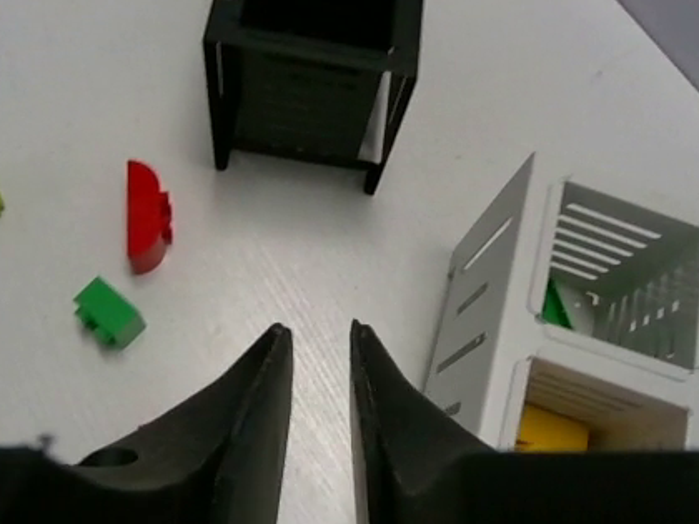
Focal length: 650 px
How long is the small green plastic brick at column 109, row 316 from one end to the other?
39 mm
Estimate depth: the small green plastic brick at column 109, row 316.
357 mm
